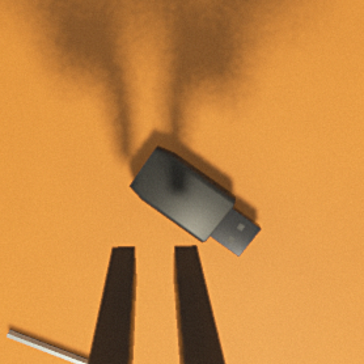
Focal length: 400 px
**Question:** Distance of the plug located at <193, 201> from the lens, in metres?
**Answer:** 0.128

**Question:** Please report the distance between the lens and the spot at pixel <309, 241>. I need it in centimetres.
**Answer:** 13.6

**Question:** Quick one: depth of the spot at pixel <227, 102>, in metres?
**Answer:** 0.128

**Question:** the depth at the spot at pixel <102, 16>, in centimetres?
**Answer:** 12.4

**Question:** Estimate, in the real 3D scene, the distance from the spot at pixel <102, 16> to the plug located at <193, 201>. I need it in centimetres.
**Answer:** 6.6

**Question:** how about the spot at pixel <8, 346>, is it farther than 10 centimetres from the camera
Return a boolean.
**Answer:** True

